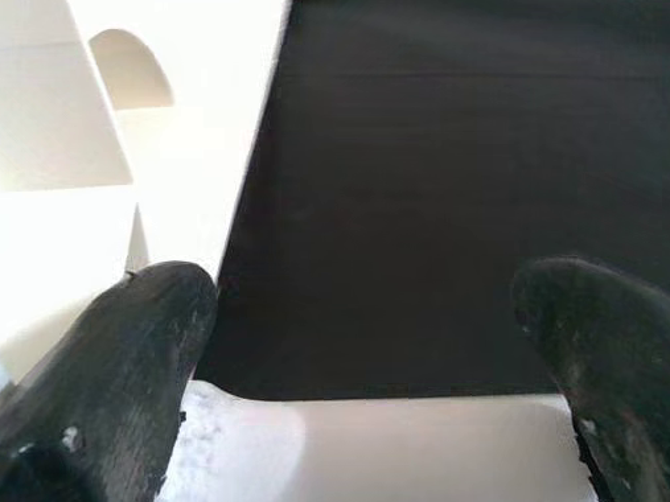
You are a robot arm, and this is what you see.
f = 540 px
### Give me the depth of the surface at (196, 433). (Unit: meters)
About 0.097 meters.

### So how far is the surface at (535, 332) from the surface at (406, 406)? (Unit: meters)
Close to 0.029 meters.

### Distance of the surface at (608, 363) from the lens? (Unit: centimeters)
Its depth is about 7.7 centimeters.

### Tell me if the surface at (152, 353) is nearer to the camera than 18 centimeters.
yes

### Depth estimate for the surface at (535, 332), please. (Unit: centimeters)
The surface at (535, 332) sits about 9.4 centimeters away.

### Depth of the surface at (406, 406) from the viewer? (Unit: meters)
Close to 0.106 meters.

